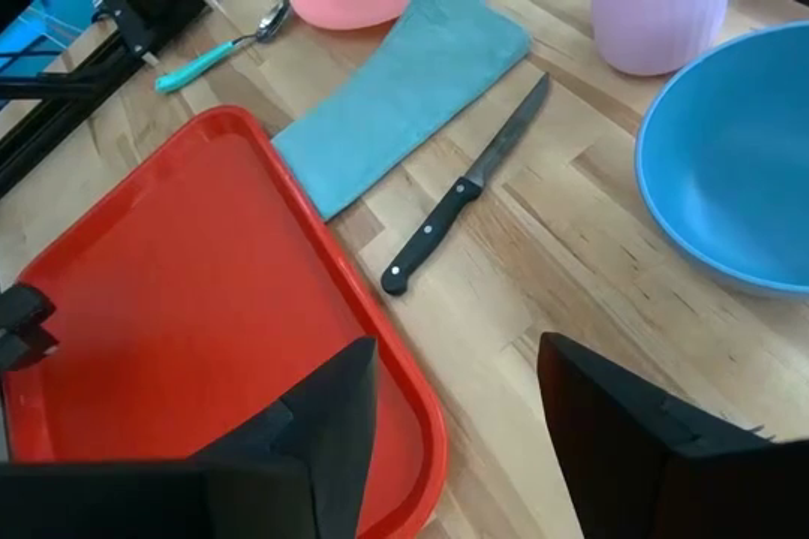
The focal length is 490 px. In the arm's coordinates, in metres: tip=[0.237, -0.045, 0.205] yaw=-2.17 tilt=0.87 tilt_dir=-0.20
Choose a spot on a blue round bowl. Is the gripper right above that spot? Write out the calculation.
Blue round bowl: pixel (758, 150)
Spot straight below the gripper: (580, 435)
Gap right in the picture ≈ 0.127 m
Gap up in the picture ≈ 0.160 m
Picture right, in the arm's axes = (cos(yaw), sin(yaw)) = (cos(-2.17), sin(-2.17)) = (-0.564, -0.826)
Picture up, in the arm's axes = (-sin(yaw), cos(yaw)) = (0.826, -0.564)
Move = gap right × picture right + gap up × picture up = 0.127 × (-0.564, -0.826) + 0.160 × (0.826, -0.564) = (0.061, -0.195) m
New position = tip + move = (0.237, -0.045) + (0.061, -0.195) = (0.298, -0.240) m
Length of the move = √(0.061² + (-0.195)²) = 0.204 m
Lined up (within 0.02 m)? 0.204 ≥ 0.02, so no
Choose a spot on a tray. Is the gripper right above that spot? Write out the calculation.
Tray: pixel (200, 282)
Spot straight below the gripper: (580, 435)
Gap right in the picture ≈ -0.313 m
Gap up in the picture ≈ 0.145 m
Picture right, in the arm's axes = (cos(yaw), sin(yaw)) = (cos(-2.17), sin(-2.17)) = (-0.564, -0.826)
Picture up, in the arm's axes = (-sin(yaw), cos(yaw)) = (0.826, -0.564)
Move = gap right × picture right + gap up × picture up = -0.313 × (-0.564, -0.826) + 0.145 × (0.826, -0.564) = (0.296, 0.177) m
New position = tip + move = (0.237, -0.045) + (0.296, 0.177) = (0.533, 0.132) m
Length of the move = √(0.296² + 0.177²) = 0.345 m
Lined up (within 0.02 m)? 0.345 ≥ 0.02, so no
